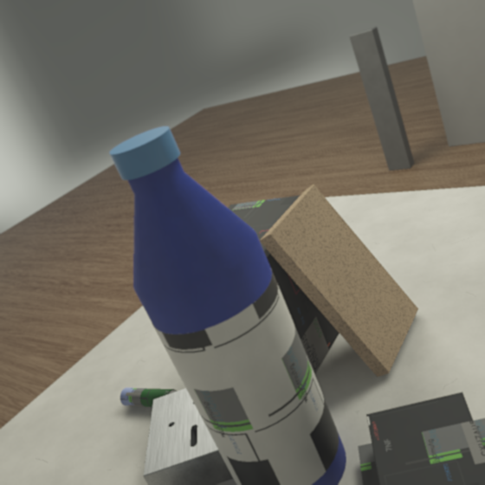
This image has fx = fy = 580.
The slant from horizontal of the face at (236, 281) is 90 degrees.
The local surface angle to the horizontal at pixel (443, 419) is 8 degrees.
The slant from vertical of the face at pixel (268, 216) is 90 degrees.
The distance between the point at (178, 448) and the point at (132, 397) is 11cm.
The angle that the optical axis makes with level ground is 22 degrees.
